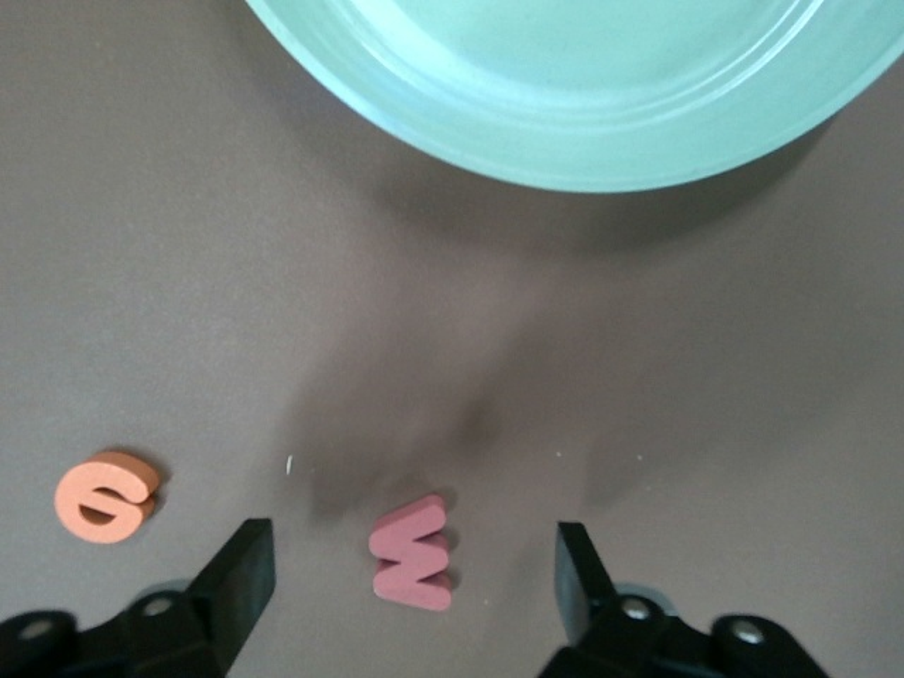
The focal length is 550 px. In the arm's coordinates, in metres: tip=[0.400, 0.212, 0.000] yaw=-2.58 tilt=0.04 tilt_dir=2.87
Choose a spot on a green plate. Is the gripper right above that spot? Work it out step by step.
Green plate: pixel (567, 95)
Where the gripper would land: (419, 531)
Error right in the picture: about 0.043 m
Error up in the picture: about 0.128 m
Picture right, in the arm's axes = (cos(yaw), sin(yaw)) = (cos(-2.58), sin(-2.58)) = (-0.846, -0.533)
Picture up, in the arm's axes = (-sin(yaw), cos(yaw)) = (0.533, -0.846)
Move = error right * picture right + error up * picture up = 0.043 * (-0.846, -0.533) + 0.128 * (0.533, -0.846) = (0.032, -0.131) m
New position = tip + move = (0.400, 0.212) + (0.032, -0.131) = (0.432, 0.081) m
Length of the move = sqrt(0.032^2 + (-0.131)^2) = 0.135 m
Lined up (within 0.02 m)? 0.135 >= 0.02, so no
